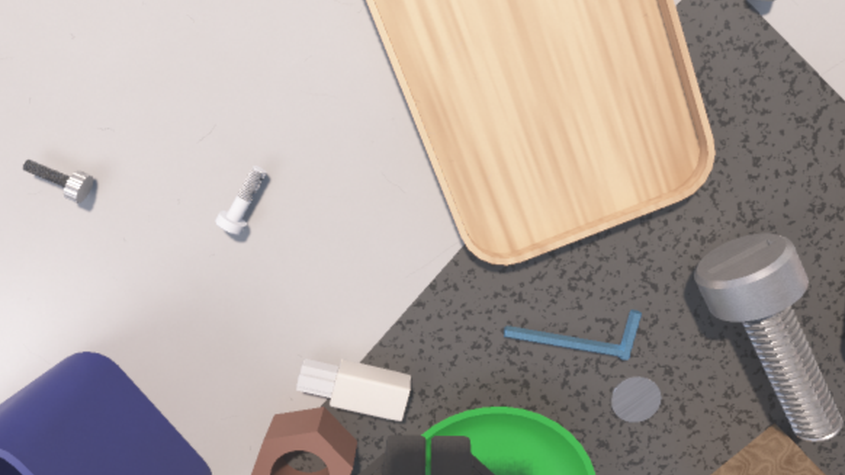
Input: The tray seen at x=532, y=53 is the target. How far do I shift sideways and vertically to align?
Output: right 39 mm, up 96 mm
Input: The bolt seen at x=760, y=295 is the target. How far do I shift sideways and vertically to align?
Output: right 121 mm, up 9 mm
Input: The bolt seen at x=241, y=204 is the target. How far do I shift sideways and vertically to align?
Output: left 74 mm, up 39 mm
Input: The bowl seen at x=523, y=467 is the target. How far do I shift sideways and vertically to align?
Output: right 41 mm, down 83 mm
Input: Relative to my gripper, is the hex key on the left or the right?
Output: right
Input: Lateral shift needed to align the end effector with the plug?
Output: left 31 mm
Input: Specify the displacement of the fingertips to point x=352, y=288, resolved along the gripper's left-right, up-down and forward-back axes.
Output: left 34 mm, up 1 mm, forward 120 mm
